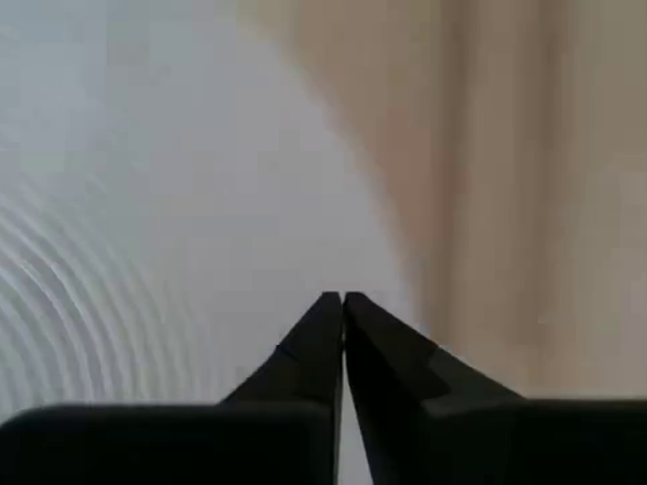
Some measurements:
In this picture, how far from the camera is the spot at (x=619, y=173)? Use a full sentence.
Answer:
The estimated depth of the spot at (x=619, y=173) from the camera is 0.216 m.
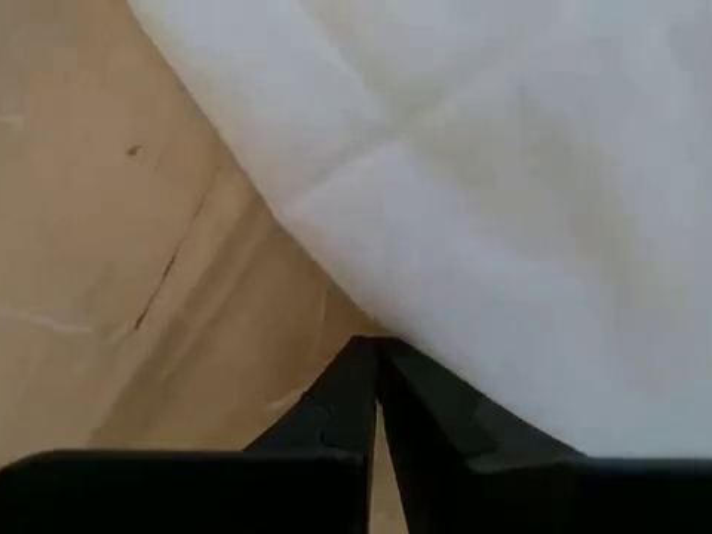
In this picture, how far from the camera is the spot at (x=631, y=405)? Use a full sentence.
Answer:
The estimated depth of the spot at (x=631, y=405) from the camera is 0.115 m.
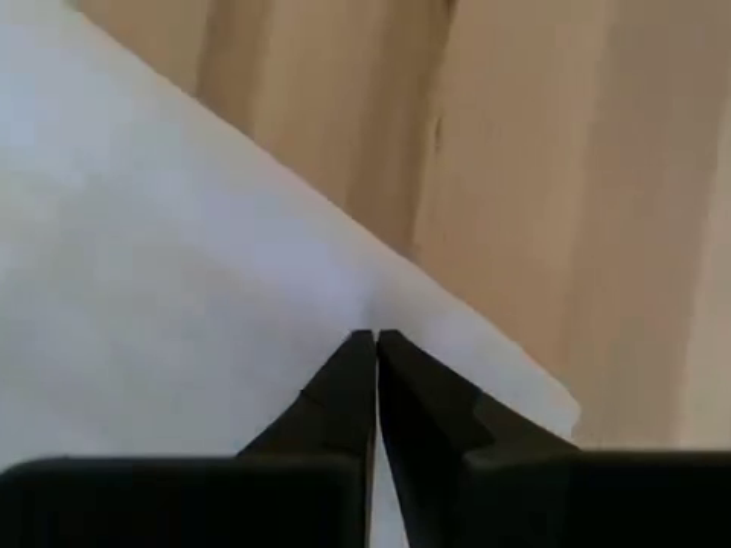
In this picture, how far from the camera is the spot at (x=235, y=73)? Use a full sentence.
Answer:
The estimated depth of the spot at (x=235, y=73) from the camera is 0.107 m.
